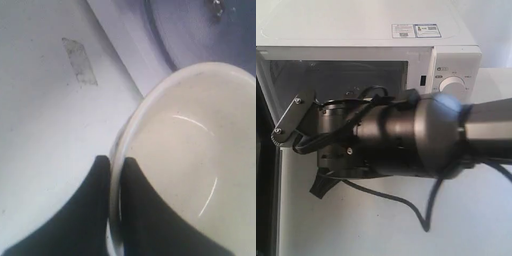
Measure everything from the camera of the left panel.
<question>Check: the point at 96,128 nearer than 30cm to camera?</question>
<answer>Yes</answer>
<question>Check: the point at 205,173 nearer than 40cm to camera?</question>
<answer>Yes</answer>
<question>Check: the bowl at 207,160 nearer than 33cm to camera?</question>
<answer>Yes</answer>
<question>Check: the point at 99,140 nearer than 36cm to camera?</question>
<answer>Yes</answer>
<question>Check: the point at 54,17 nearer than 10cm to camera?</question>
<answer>No</answer>
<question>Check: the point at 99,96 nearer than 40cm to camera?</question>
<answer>Yes</answer>
